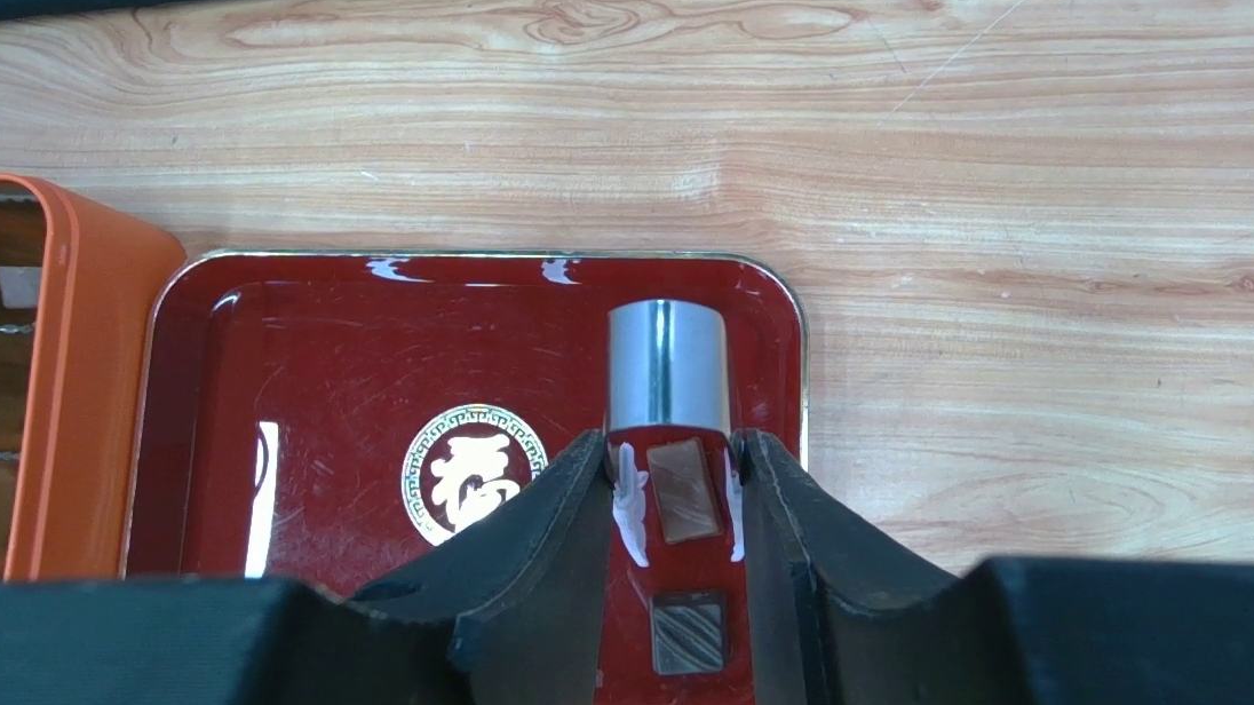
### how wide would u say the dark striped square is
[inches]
Approx. 1.0 inches.

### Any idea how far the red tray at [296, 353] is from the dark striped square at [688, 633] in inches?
Approx. 7.1 inches.

